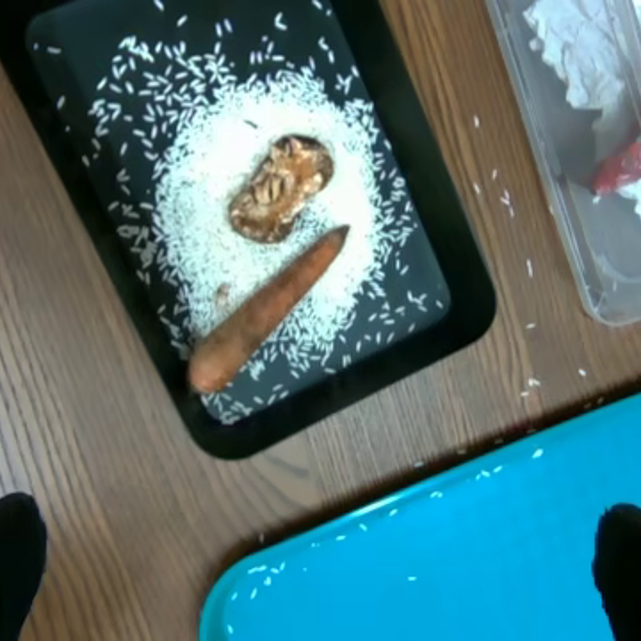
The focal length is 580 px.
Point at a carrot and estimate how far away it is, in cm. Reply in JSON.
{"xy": [232, 344], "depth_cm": 31.3}
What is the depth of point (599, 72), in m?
0.356
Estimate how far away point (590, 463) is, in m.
0.395
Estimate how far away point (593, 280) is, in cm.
37.7
